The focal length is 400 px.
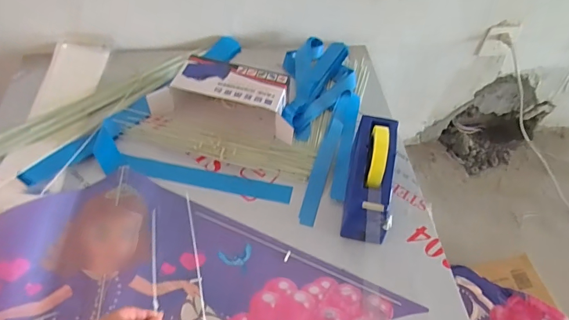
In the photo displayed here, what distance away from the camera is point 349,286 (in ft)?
1.99

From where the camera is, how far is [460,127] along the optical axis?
1.38 m

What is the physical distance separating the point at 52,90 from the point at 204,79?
1.053ft

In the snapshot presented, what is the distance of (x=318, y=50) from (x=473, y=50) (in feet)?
1.48

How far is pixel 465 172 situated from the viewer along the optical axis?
4.247 feet

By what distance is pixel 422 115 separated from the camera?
4.073ft

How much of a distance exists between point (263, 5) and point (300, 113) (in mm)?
322

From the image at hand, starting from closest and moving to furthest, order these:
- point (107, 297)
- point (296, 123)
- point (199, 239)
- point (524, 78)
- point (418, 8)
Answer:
point (107, 297)
point (199, 239)
point (296, 123)
point (418, 8)
point (524, 78)

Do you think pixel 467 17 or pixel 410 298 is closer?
pixel 410 298

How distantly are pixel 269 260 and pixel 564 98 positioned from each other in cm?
119.4

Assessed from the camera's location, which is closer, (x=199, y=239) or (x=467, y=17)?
(x=199, y=239)

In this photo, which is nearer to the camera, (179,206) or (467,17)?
(179,206)

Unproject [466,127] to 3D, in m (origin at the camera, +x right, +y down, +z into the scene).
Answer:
(0.667, -0.118, 1.452)

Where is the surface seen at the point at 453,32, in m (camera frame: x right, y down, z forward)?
(0.425, -0.321, 1.003)

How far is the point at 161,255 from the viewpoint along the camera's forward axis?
617mm

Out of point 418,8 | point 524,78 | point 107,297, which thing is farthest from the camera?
point 524,78

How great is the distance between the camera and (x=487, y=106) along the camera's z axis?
126.1 centimetres

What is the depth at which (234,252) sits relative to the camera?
2.062ft

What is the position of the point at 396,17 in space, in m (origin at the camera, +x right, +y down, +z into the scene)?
(0.265, -0.338, 0.951)

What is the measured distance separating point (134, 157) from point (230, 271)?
28.8 cm

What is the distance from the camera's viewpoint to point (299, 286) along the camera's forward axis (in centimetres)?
60.0

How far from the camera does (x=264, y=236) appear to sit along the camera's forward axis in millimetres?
653

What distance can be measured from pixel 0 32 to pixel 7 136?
0.68 m
